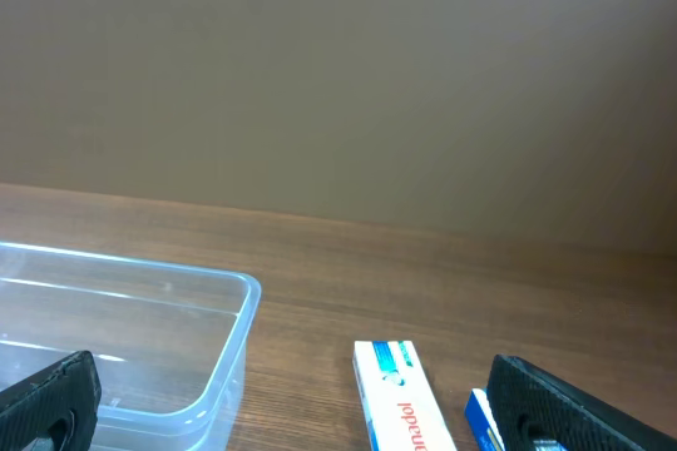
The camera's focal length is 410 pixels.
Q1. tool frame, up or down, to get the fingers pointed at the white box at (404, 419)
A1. For pointing at the white box at (404, 419), the required vertical shift in the end effector's frame is down.

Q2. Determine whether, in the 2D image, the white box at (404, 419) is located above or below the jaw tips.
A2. The white box at (404, 419) appears below the jaw tips in the 2D image.

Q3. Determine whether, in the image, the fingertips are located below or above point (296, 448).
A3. The fingertips appear above point (296, 448) in the image.

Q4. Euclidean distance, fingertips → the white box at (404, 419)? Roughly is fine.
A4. My estimate: 23 centimetres.

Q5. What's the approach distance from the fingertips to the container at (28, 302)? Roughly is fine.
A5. The container at (28, 302) is 19 centimetres ahead.

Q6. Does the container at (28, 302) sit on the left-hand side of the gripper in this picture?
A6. yes

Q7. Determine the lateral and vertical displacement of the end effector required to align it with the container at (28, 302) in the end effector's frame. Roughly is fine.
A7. Move 22 centimetres to the left and 12 centimetres down.

